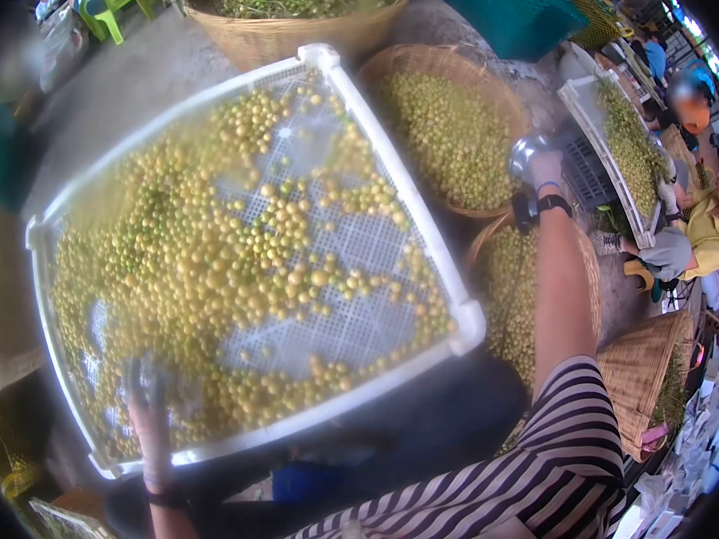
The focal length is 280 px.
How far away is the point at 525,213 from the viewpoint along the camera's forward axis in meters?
0.37

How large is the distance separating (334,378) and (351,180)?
29.9 cm

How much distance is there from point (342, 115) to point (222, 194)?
0.24 m

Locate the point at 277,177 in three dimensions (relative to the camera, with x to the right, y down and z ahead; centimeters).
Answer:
(-12.9, -14.5, 40.6)

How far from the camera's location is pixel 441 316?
0.41 meters

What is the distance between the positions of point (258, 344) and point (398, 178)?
1.063 feet

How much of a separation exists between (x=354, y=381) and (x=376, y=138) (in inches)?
14.67

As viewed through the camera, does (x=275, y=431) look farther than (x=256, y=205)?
No

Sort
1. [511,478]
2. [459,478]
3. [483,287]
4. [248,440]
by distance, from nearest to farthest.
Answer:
1. [511,478]
2. [459,478]
3. [248,440]
4. [483,287]

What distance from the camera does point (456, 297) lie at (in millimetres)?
395

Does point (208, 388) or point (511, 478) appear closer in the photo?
point (511, 478)

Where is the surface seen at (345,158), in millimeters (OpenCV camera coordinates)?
(-21, -178, 419)

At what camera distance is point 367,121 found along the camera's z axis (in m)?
0.40

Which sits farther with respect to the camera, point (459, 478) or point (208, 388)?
point (208, 388)

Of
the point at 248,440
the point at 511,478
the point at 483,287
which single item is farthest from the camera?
the point at 483,287

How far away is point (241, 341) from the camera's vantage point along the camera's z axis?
377 millimetres

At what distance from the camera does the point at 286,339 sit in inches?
15.30

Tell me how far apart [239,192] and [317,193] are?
4.92 inches

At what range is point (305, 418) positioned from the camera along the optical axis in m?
0.35

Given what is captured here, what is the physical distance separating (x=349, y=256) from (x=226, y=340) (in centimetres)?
22.6

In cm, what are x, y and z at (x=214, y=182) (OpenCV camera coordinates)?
(-23.8, -14.3, 39.4)

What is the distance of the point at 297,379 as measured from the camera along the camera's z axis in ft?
1.24

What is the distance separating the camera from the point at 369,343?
39.9 centimetres
